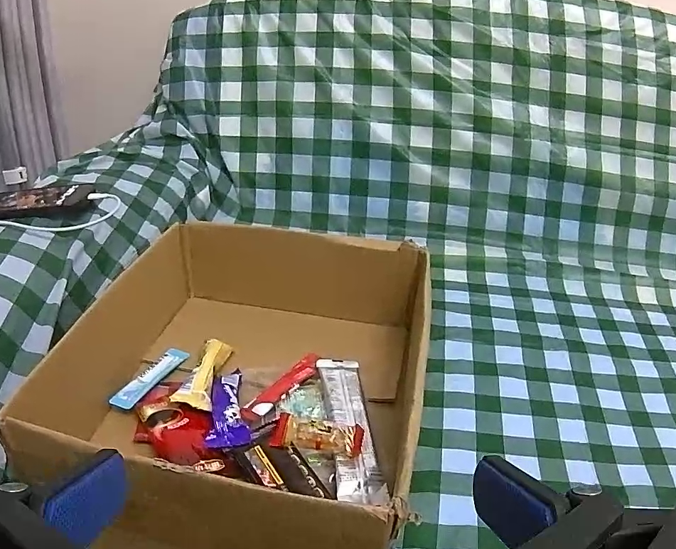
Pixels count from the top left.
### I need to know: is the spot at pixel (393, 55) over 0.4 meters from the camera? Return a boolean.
True

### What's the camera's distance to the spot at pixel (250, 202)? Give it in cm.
86.9

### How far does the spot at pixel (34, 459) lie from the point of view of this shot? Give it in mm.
311

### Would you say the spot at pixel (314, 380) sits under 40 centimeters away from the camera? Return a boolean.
False

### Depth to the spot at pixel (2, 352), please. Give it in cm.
40.7

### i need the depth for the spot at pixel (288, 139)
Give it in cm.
83.3

